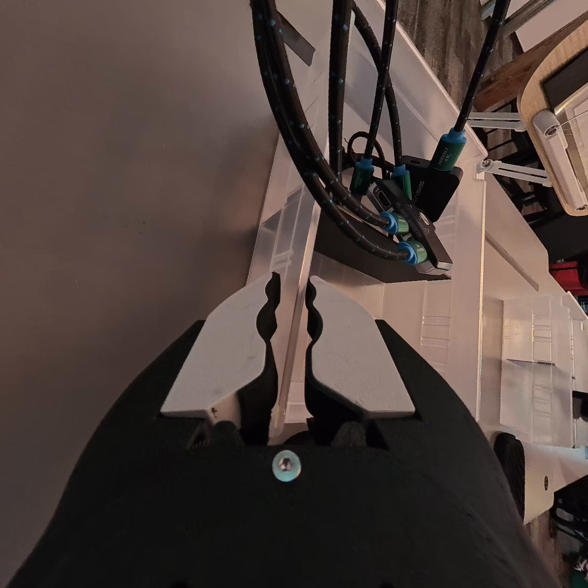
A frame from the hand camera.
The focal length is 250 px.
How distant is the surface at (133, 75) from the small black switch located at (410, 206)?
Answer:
22.7 centimetres
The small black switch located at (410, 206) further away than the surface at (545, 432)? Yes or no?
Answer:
no
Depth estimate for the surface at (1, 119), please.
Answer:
13.5 centimetres
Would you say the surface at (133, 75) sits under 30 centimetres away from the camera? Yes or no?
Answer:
yes
